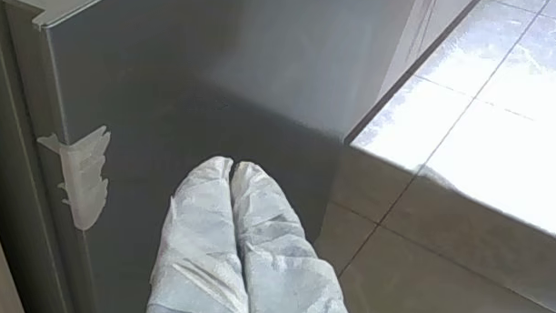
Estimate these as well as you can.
**does the camera sit more than 80 centimetres from point (x=403, y=216)
Return JSON.**
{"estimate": true}

**Need depth of point (x=95, y=171) from the camera. Use centimeters. Round it. Return JSON.**
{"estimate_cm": 48}

**Tell me the distance from the viewpoint to point (x=34, y=192). Use centimeters. Round it. Return JSON.**
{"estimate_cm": 50}

**How far away does point (x=322, y=196) sit from the point where this was shot, in centimeters? Round it. Return JSON.**
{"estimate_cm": 121}

**Tell me whether point (x=60, y=139) is closer to the camera than point (x=153, y=186). Return JSON.**
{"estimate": true}

**Estimate the distance between the camera and point (x=72, y=165). Use centimeters. Round it. Return JSON.**
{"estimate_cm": 45}

**how far is point (x=95, y=171) from point (x=322, y=196) in real life
Use centimeters. Round it. Return JSON.**
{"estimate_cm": 77}

